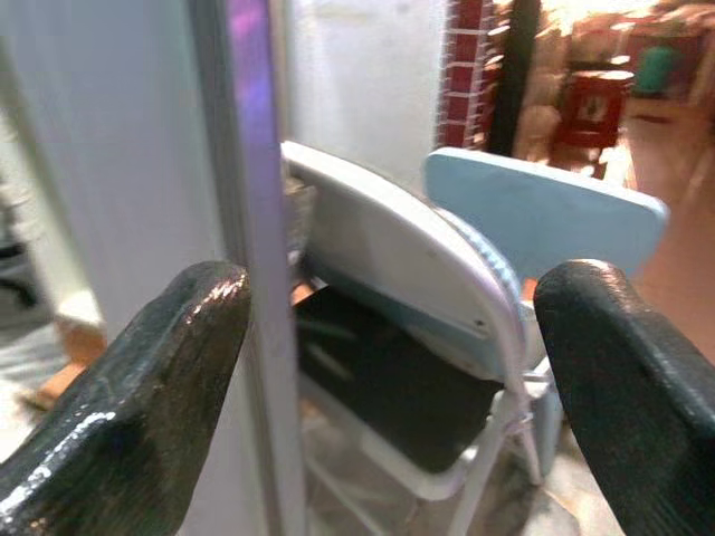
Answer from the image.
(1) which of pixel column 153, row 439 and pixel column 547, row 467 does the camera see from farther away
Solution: Pixel column 547, row 467.
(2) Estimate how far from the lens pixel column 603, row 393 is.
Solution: Approximately 3.0 inches.
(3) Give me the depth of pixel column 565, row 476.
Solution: Approximately 36.5 inches.
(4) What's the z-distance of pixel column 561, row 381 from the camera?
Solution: Approximately 3.5 inches.
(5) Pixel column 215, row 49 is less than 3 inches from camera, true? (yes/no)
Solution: No.
